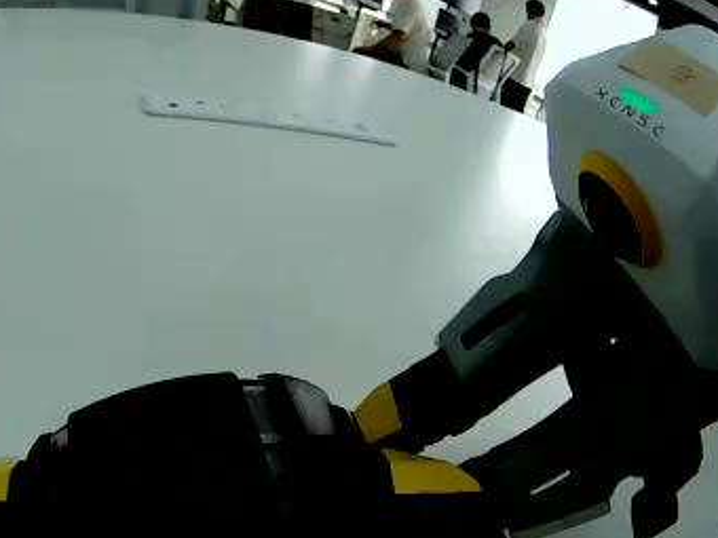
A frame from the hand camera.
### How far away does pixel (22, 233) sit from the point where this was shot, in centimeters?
18.5 cm

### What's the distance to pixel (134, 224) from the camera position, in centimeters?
23.0 cm

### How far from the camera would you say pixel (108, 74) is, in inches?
15.6 in

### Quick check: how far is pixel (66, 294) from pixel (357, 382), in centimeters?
14.4 cm

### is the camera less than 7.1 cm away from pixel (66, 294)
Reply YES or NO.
NO

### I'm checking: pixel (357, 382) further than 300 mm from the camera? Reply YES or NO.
NO

